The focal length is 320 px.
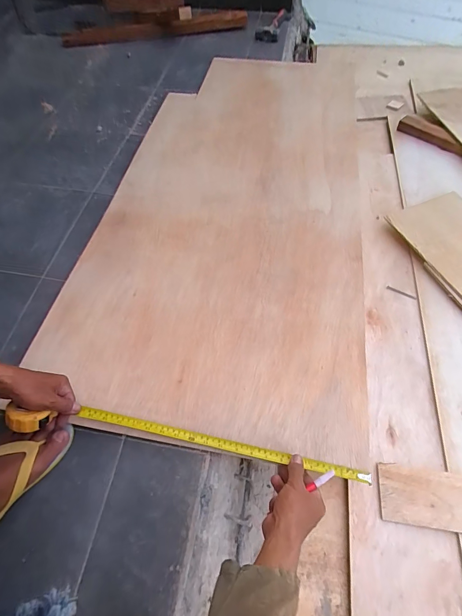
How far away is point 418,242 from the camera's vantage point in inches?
35.89

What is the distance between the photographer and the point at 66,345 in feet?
2.105

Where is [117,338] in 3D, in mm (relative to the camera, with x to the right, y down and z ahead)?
(-230, 61, 648)

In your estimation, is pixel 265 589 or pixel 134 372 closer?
pixel 265 589

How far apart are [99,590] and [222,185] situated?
883 mm

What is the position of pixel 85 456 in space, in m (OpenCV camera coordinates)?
(-0.250, 0.254, 0.549)

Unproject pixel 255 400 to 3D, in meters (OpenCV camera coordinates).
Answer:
(0.044, 0.171, 0.589)

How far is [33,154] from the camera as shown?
96.5 cm

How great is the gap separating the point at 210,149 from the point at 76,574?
1.063 m

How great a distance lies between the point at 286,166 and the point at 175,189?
33.3 centimetres

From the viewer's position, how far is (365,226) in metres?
0.965

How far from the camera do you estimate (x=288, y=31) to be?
1.649 m

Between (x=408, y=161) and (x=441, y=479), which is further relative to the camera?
(x=408, y=161)

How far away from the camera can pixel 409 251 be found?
922 millimetres

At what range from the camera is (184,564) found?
48.3 centimetres

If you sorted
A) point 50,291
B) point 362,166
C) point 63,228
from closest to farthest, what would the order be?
point 50,291, point 63,228, point 362,166

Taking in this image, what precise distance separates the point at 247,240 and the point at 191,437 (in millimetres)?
468

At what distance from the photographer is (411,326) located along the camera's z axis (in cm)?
79.5

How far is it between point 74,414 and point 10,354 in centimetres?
22.2

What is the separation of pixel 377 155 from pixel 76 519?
1.350 metres

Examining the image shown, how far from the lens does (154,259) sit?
2.474 feet

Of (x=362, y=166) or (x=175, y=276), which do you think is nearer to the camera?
(x=175, y=276)

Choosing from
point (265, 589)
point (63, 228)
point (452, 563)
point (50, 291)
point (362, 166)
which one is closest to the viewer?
point (265, 589)
